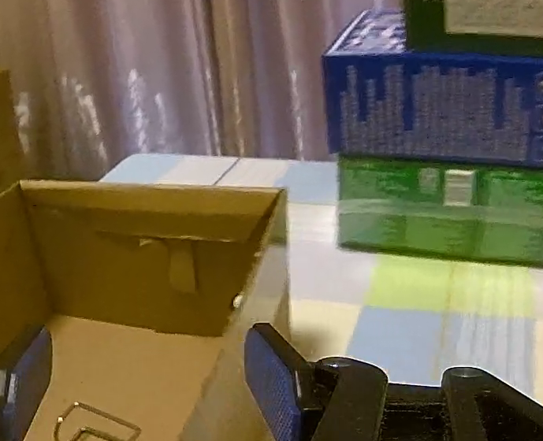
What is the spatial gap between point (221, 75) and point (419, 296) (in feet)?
3.836

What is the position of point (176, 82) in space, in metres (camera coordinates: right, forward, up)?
(-0.267, 1.641, 0.396)

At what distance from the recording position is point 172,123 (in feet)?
5.614

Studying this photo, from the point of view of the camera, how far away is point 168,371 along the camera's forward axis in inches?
16.69

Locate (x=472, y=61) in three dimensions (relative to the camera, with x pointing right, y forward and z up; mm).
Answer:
(164, 439, 122)

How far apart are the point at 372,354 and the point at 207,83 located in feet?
4.222

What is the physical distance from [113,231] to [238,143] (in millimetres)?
1205

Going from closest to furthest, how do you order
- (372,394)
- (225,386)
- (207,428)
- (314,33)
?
1. (372,394)
2. (207,428)
3. (225,386)
4. (314,33)

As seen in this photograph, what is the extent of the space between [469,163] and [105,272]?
0.314m

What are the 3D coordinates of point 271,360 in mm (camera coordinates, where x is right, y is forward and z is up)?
(1, 117, -28)

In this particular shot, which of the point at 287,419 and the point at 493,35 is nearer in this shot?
the point at 287,419

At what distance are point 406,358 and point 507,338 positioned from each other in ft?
0.284

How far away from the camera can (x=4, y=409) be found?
89 mm

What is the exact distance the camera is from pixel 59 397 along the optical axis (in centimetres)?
39.6

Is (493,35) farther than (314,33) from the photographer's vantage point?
No

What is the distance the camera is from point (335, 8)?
144.1 centimetres

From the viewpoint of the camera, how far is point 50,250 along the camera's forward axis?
17.79 inches

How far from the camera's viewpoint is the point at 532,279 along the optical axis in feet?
1.618

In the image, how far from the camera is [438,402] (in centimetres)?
9.0

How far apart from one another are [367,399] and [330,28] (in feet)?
4.896

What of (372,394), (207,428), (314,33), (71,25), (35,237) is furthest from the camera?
(71,25)

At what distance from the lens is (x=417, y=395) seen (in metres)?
0.094

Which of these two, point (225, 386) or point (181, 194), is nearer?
point (225, 386)
